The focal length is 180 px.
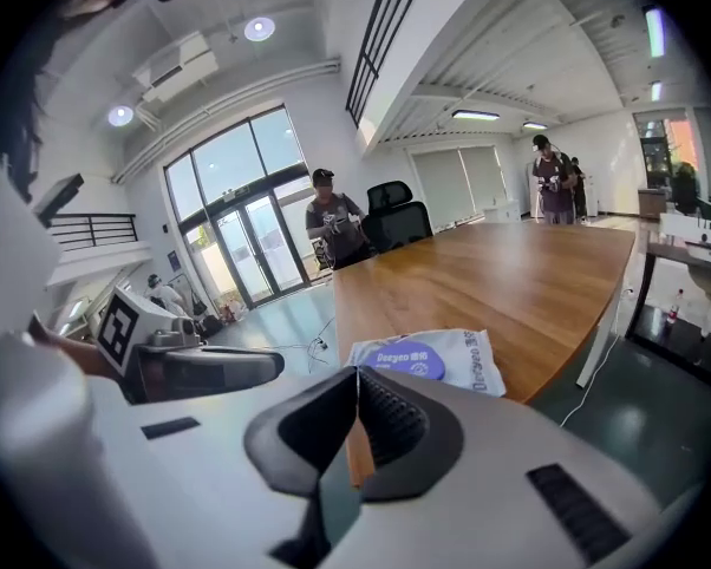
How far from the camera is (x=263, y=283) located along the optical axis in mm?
4199

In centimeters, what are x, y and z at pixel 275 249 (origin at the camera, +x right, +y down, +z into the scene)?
(-192.7, -83.8, 404.7)

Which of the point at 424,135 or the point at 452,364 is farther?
the point at 424,135

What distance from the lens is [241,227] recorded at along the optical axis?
3778mm

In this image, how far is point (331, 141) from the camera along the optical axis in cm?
325.1

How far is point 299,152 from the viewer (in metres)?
3.438

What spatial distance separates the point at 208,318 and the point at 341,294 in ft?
15.341

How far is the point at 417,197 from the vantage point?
3.820 metres

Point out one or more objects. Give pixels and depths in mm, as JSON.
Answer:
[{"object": "pack", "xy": [431, 359], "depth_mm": 204}]

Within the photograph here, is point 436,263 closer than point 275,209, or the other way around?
point 436,263

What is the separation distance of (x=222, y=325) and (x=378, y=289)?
4.759 meters

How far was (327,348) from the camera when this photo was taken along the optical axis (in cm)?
174.1

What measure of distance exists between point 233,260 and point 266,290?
1.156 meters

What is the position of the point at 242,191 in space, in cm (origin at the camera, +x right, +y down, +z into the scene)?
(-268.5, -219.4, 352.7)

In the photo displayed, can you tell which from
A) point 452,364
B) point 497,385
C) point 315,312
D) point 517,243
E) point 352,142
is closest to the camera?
point 497,385

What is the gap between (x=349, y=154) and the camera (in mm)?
3377

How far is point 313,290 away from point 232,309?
7.213 feet

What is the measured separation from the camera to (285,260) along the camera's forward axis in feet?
13.577
